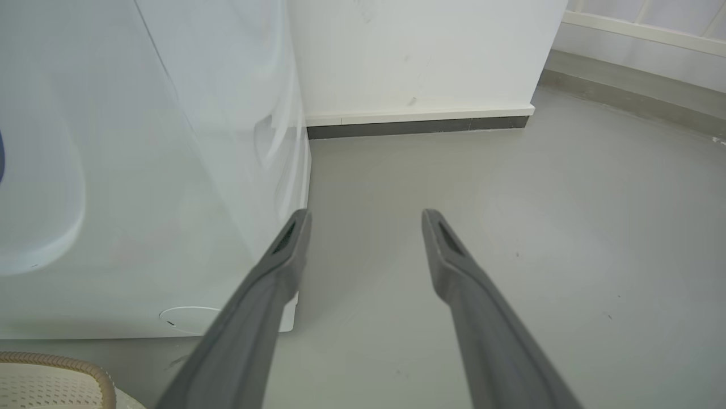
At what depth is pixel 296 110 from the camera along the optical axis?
2.066 feet

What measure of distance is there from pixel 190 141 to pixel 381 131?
0.744 meters

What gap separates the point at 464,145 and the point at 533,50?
0.973ft

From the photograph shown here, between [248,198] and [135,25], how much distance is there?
16.6 cm

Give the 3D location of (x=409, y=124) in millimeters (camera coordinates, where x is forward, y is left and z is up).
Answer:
(869, -151, 239)

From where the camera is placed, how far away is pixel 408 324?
0.475 meters

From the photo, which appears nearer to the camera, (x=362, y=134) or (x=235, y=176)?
(x=235, y=176)

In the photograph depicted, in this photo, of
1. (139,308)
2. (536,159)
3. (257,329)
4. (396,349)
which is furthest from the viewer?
(536,159)

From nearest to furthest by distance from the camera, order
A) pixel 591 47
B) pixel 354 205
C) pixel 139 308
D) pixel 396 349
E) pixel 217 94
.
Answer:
pixel 217 94 < pixel 139 308 < pixel 396 349 < pixel 354 205 < pixel 591 47

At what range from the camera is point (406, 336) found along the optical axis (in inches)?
18.09

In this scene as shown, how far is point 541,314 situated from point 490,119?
1.975 feet

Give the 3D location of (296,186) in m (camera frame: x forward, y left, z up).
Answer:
(0.559, 0.128, 0.030)

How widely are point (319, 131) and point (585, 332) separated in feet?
2.594

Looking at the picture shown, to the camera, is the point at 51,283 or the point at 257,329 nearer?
the point at 257,329

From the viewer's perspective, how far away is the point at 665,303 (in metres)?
0.482

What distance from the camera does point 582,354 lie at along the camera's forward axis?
428mm

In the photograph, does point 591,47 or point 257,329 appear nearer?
point 257,329

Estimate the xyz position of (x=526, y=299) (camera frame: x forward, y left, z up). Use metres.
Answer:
(0.498, -0.297, -0.176)

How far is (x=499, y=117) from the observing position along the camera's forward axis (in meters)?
0.861

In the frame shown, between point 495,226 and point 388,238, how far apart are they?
0.242 meters

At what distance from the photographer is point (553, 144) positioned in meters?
0.836

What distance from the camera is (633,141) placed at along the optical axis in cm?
84.0

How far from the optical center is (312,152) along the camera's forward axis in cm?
84.6
